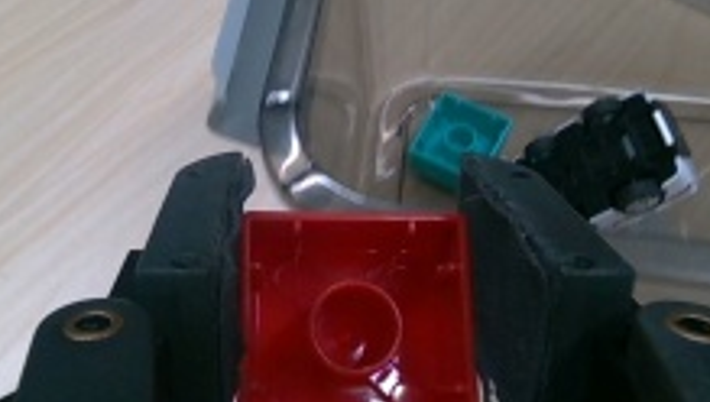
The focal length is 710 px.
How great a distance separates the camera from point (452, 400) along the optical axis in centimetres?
9.4

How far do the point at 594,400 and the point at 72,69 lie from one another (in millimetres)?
333

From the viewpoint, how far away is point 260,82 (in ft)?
0.616

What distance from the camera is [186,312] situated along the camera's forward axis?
0.077m

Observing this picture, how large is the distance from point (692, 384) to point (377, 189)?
248mm

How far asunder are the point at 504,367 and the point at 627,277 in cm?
2.0

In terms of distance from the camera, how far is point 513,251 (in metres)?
0.088

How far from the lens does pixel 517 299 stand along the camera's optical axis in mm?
87

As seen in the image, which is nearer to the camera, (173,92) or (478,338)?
(478,338)

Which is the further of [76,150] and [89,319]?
[76,150]

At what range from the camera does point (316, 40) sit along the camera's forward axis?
0.657 ft

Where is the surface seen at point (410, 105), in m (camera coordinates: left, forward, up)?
(-0.025, 0.334, 0.045)

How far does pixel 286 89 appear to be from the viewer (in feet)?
0.606

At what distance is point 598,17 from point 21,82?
29.4 centimetres

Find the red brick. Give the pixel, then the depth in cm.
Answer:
(351, 329), 9.6 cm

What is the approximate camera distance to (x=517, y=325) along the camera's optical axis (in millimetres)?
87

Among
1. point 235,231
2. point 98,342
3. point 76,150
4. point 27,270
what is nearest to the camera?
point 98,342

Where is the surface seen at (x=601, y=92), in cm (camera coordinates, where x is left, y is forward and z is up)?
(-11.3, 33.6, 5.1)
